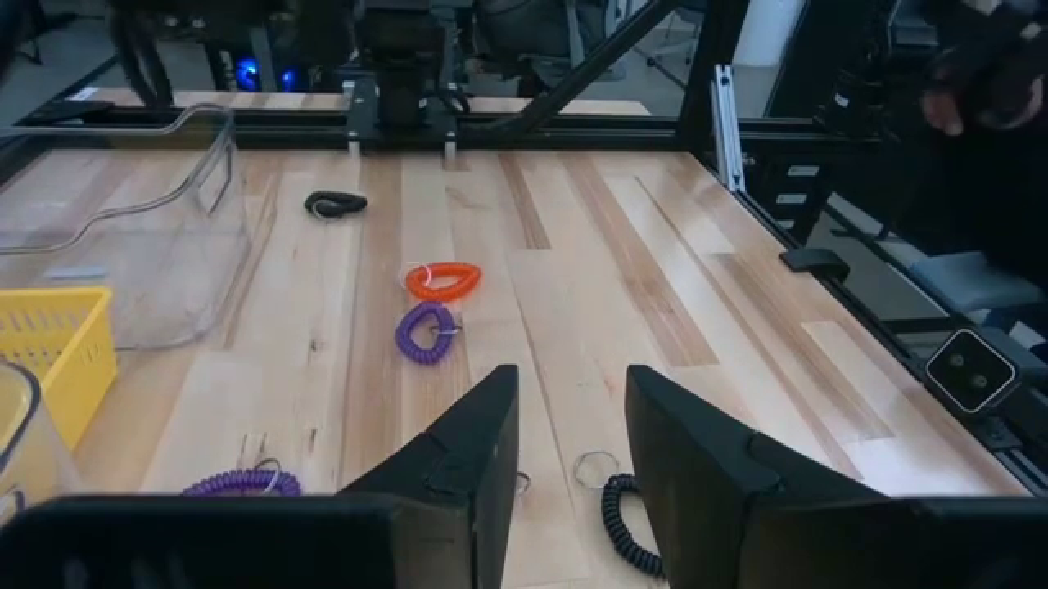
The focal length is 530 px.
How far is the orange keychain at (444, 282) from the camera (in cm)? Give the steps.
Real size ≈ 5.7 cm
Endpoints: (406, 282), (478, 282)
Size in the image = 478 − 406 = 72 px
Depth = focal length × real size / size in the image = 530 × 5.7 / 72 = 42.0 cm
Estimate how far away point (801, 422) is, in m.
0.35
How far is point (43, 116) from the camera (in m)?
0.57
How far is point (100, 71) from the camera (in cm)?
304.0
